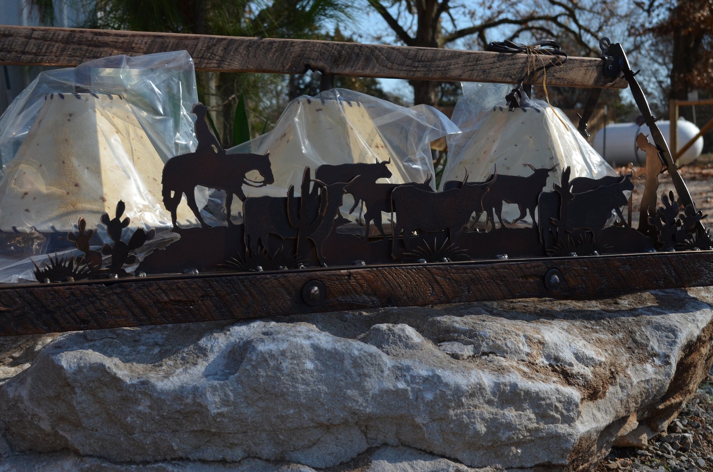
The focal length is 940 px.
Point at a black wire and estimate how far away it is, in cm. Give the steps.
Pixel: (532, 48)
Edge pixels: (488, 45), (567, 56)
Size in pixels = √((567 − 488)² + (56 − 45)²) = 80 px
True size ≈ 15.9 cm
Distance = focal length × true size / size in pixels = 940 × 15.9 / 80 = 186.8 cm
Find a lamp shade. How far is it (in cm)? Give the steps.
Pixel: (520, 149)
Edge pixels: (449, 146), (600, 156)
Size in pixels = √((600 − 449)² + (156 − 146)²) = 151 px
True size ≈ 30.1 cm
Distance = focal length × true size / size in pixels = 940 × 30.1 / 151 = 187.4 cm
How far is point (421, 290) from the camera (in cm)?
154.2
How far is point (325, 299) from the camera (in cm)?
149.6
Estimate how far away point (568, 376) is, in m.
1.512
